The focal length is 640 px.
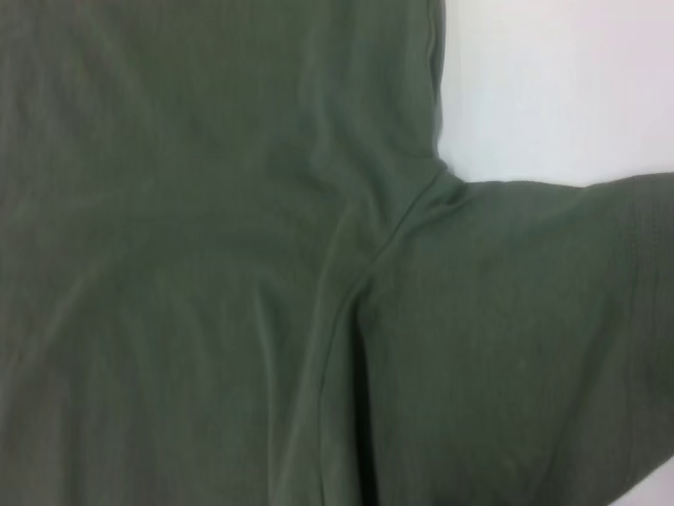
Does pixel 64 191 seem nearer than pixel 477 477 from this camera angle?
No

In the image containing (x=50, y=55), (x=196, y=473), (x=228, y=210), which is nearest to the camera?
(x=196, y=473)

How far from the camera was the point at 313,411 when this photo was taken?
0.239m

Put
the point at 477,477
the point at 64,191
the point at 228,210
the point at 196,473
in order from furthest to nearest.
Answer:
the point at 64,191
the point at 228,210
the point at 196,473
the point at 477,477

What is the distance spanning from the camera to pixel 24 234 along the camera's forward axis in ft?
1.102

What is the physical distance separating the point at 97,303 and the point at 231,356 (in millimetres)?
80

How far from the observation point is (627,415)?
0.208m

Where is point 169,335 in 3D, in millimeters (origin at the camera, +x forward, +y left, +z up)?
(277, 75, -35)

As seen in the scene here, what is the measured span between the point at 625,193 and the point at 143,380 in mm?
205

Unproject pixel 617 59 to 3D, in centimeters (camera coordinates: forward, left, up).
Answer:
(24.8, -10.6, 7.5)

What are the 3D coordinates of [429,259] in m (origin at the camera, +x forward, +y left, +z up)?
(0.244, -0.033, -0.002)

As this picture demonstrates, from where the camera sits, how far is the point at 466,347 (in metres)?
0.229

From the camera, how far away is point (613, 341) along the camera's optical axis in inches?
8.50

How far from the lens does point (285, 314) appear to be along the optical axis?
25.9cm

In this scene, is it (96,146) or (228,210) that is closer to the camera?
(228,210)

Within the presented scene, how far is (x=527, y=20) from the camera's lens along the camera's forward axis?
10.67 inches

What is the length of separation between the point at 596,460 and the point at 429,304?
75 mm

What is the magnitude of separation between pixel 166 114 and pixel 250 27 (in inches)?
2.42

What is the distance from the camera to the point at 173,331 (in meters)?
0.277

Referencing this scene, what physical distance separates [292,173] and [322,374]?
93 millimetres

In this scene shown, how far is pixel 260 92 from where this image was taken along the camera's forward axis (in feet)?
1.016

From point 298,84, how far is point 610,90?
0.136 meters

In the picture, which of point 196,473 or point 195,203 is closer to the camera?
point 196,473
